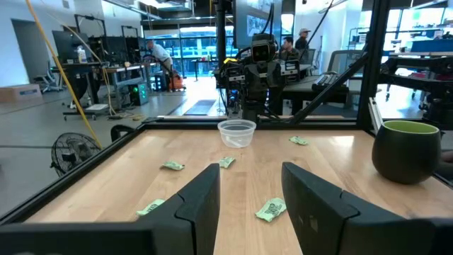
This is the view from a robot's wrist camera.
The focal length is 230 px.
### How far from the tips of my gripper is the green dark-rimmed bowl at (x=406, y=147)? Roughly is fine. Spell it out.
Forty-two centimetres

